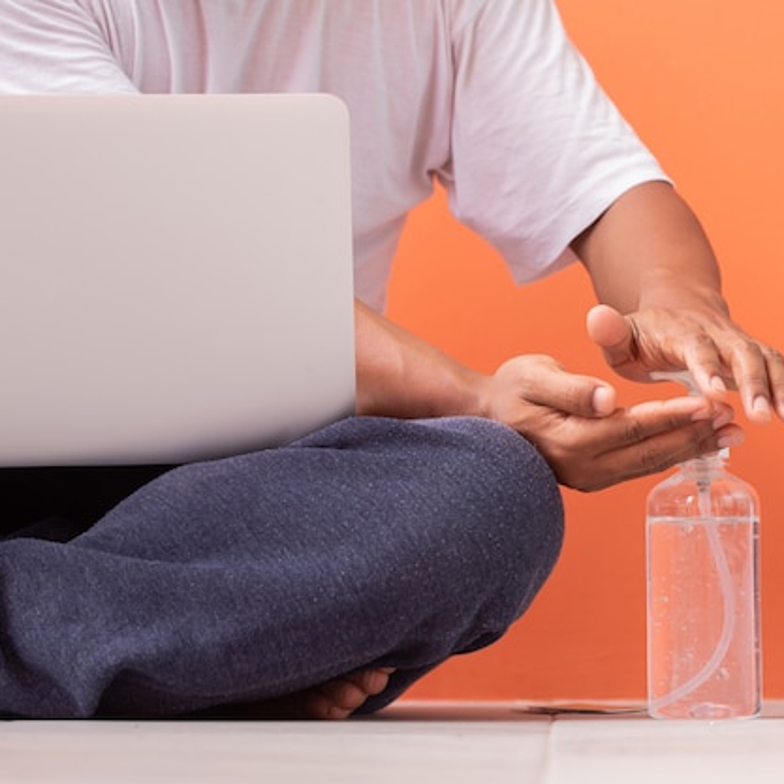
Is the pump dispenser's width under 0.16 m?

yes

